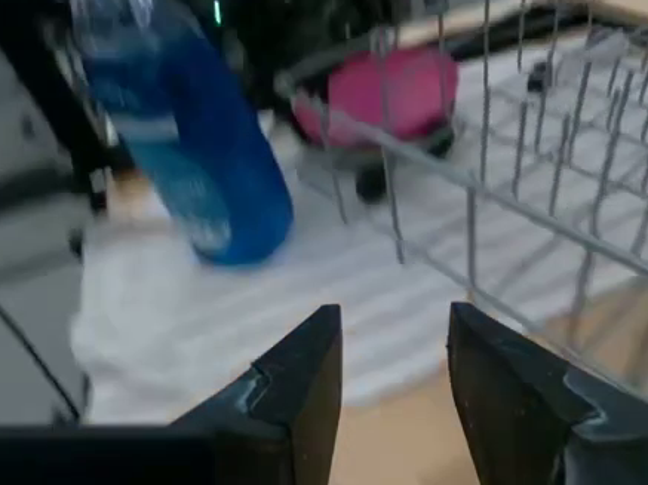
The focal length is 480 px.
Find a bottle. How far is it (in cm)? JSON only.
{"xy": [159, 77], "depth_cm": 32.9}
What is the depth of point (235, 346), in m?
0.38
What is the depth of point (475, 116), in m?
0.57
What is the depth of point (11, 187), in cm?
59.6
